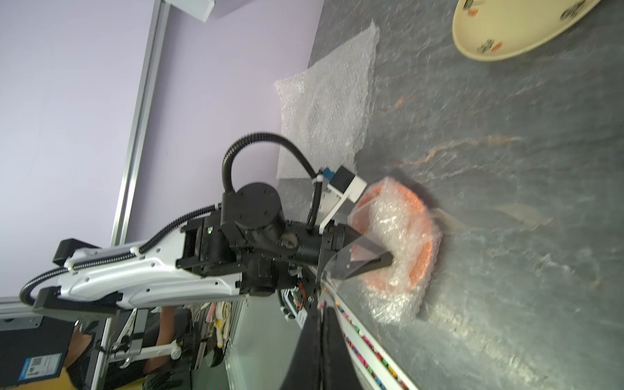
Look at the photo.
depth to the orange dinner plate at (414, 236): 12.0 inches.
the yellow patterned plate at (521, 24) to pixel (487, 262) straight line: 9.8 inches.
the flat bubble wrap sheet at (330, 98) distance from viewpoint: 21.5 inches.
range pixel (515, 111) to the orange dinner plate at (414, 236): 6.7 inches.
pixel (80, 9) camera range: 19.1 inches.
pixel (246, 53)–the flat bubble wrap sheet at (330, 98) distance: 11.7 inches.
